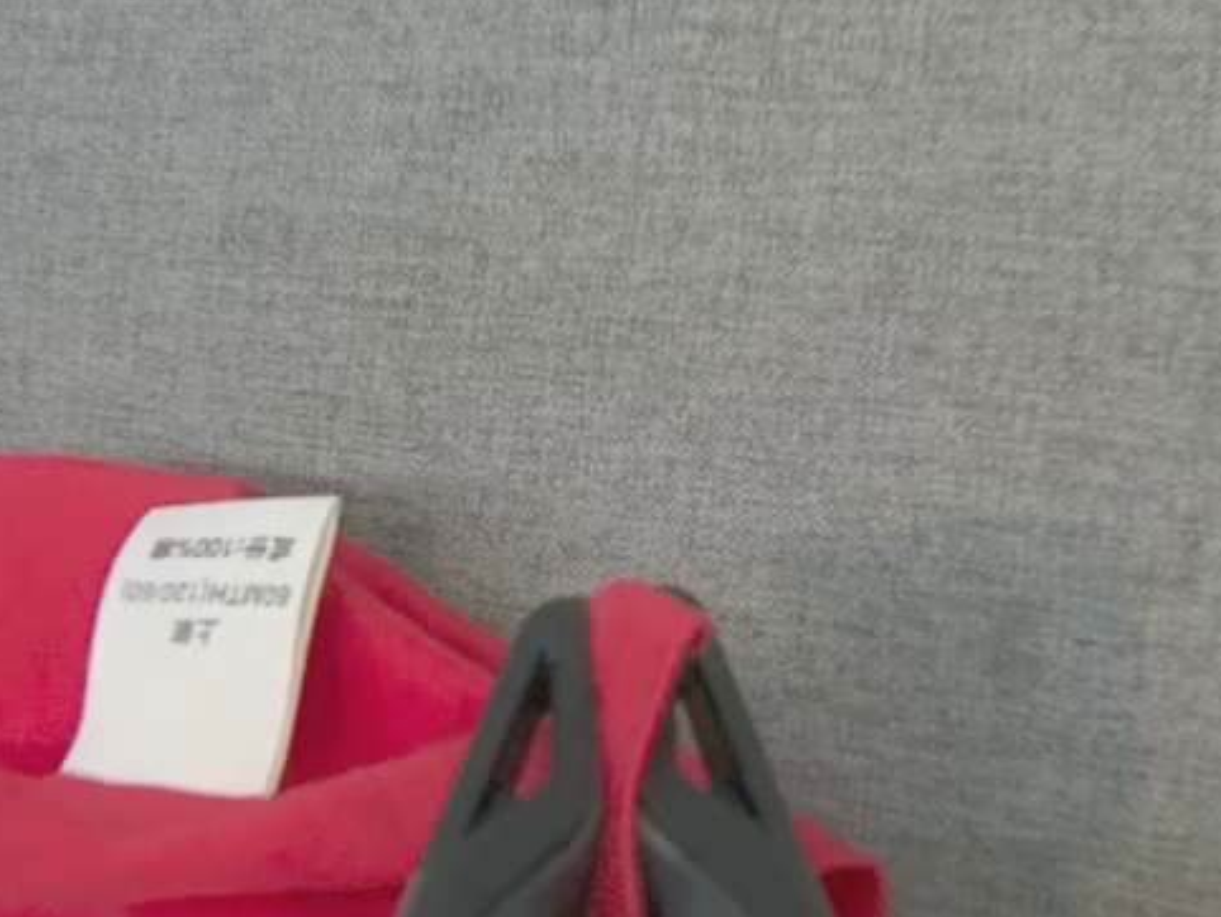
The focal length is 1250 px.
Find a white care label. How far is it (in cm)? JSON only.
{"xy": [206, 644], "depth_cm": 12.1}
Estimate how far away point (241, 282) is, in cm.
16.1
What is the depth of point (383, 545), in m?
0.150
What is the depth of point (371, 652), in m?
0.128
